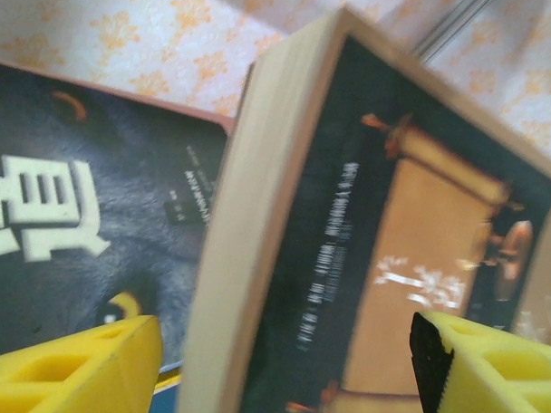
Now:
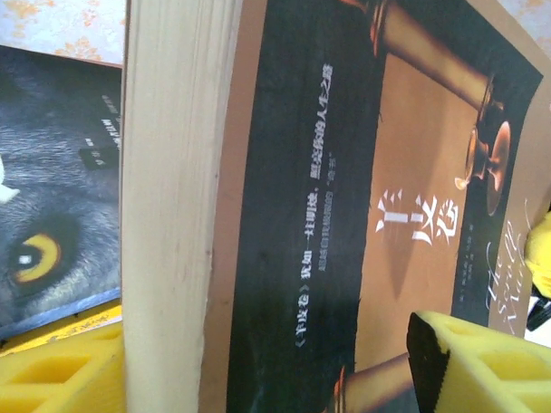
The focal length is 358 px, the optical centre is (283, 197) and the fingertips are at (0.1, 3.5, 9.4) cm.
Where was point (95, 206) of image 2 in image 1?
[174, 265]
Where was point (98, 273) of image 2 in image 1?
[172, 340]
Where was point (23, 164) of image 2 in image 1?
[116, 215]
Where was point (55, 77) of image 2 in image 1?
[149, 125]
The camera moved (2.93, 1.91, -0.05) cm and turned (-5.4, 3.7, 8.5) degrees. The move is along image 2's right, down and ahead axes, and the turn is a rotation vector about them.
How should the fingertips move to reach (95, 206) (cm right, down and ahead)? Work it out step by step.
In image 1: (174, 265)
Lens distortion: small
With the camera's turn undone = (174, 265) rotated by (5.4, -3.7, -8.5) degrees = (159, 249)
Parallax in x = 159 - 95 = 64 px
Pixels from centre = 159 - 283 = -124 px
Depth = (focal length * move right - pixels from centre * move ahead) / parallax = (358 * 2.93 - (-124) * (-0.05)) / 64 = (1048.94 - 6.2) / 64 = 1042.74 / 64 = 16.3 cm
Right of the camera = (x - centre x) * depth / focal length = (95 - 283) * 16.3 / 358 = -8.6 cm
Down from the camera = (y - centre y) * depth / focal length = (206 - 197) * 16.3 / 358 = 0.4 cm
Offset = (right, down, depth) - fingertips = (-8.6, 0.4, 16.3) - (0.1, 3.5, 9.4) = (-8.7, -3.1, 6.9) cm
Would closing now pinch that exact spot? no
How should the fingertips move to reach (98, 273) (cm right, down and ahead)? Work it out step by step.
In image 1: (172, 340)
Lens distortion: small
With the camera's turn undone = (172, 340) rotated by (5.4, -3.7, -8.5) degrees = (170, 321)
Parallax in x = 170 - 98 = 72 px
Pixels from centre = 170 - 283 = -113 px
Depth = (focal length * move right - pixels from centre * move ahead) / parallax = (358 * 2.93 - (-113) * (-0.05)) / 72 = (1048.94 - 5.65) / 72 = 1043.29 / 72 = 14.5 cm
Right of the camera = (x - centre x) * depth / focal length = (98 - 283) * 14.5 / 358 = -7.5 cm
Down from the camera = (y - centre y) * depth / focal length = (273 - 197) * 14.5 / 358 = 3.1 cm
Offset = (right, down, depth) - fingertips = (-7.5, 3.1, 14.5) - (0.1, 3.5, 9.4) = (-7.6, -0.4, 5.1) cm
Would closing now pinch that exact spot? no
